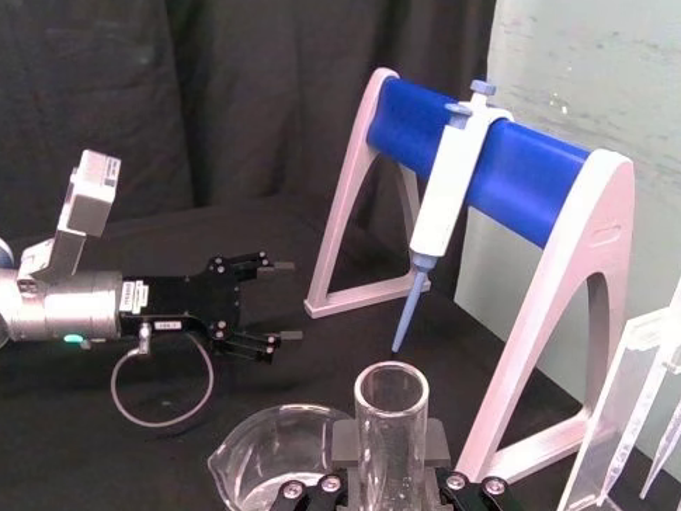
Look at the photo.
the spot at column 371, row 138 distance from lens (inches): 22.0
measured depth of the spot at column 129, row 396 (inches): 20.3
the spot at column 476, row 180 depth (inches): 16.9
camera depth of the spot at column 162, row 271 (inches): 28.7
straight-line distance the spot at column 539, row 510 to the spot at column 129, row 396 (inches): 14.6
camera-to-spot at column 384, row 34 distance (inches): 34.0
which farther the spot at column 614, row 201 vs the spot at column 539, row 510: spot at column 539, row 510
